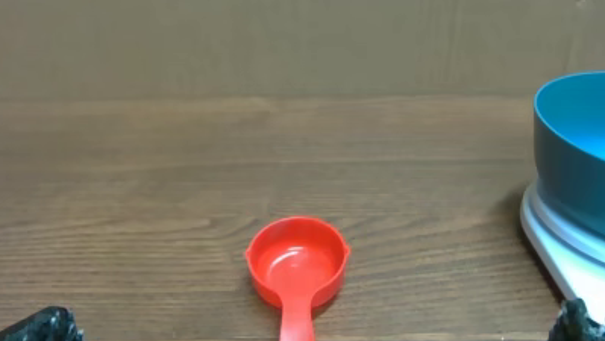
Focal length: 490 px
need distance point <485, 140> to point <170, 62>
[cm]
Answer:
37.7 centimetres
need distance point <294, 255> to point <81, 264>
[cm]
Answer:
15.8 centimetres
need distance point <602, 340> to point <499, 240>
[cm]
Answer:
30.8 centimetres
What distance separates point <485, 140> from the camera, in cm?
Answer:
50.6 centimetres
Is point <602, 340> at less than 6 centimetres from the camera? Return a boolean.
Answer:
false
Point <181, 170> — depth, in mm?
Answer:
474 millimetres
